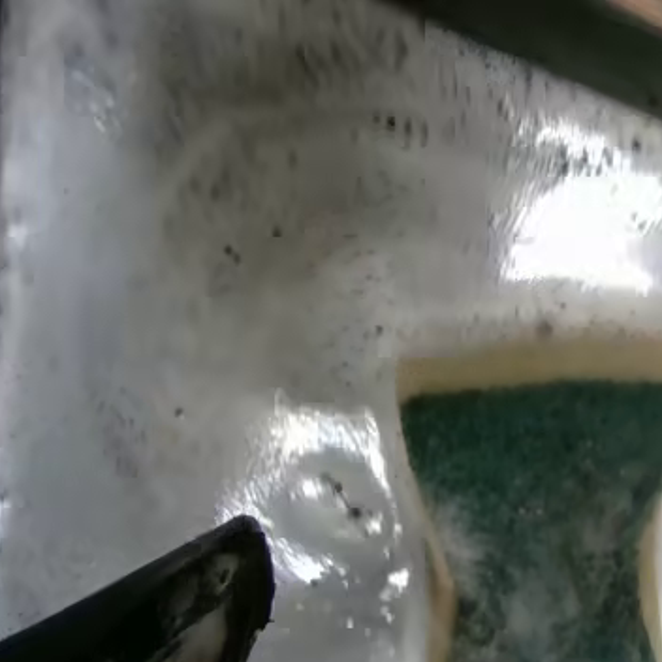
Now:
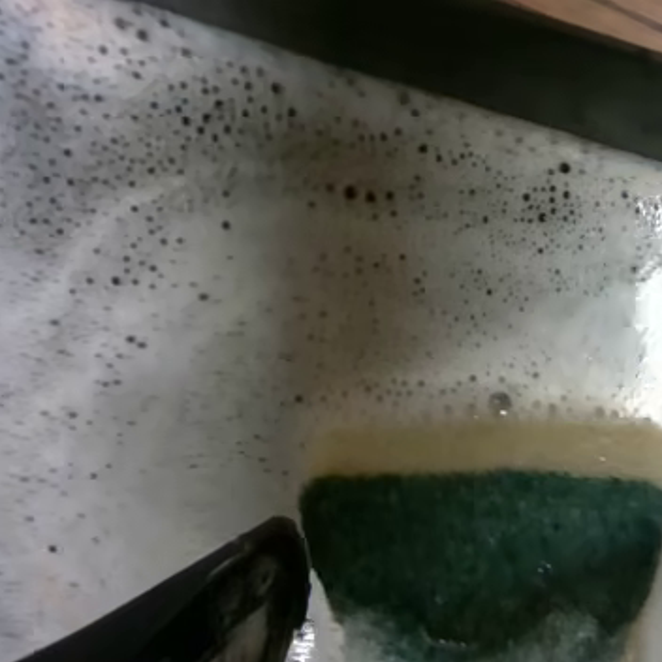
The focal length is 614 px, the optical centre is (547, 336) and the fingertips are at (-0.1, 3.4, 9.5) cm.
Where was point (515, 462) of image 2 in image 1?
[567, 373]
